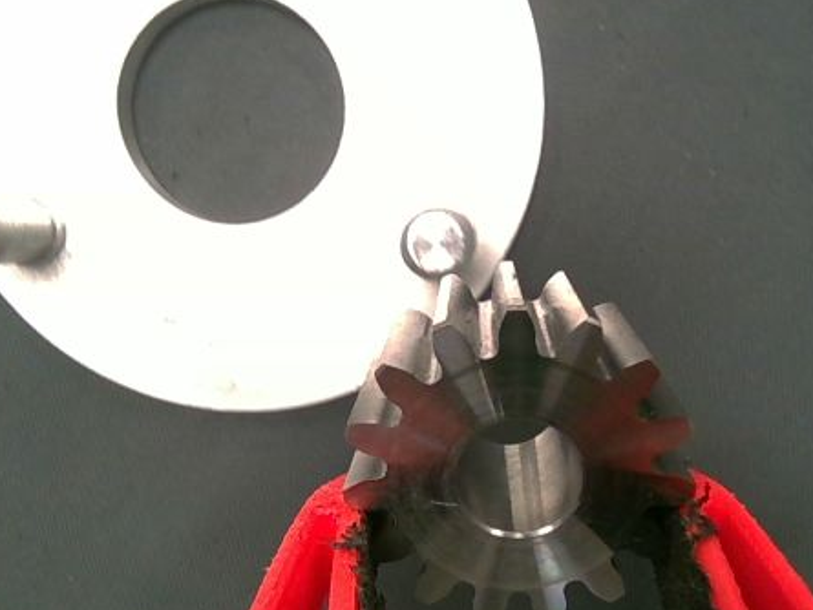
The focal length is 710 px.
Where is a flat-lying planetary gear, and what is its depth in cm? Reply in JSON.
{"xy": [501, 406], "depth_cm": 7.9}
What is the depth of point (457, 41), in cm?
15.2
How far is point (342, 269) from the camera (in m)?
0.16
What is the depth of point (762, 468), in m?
0.17
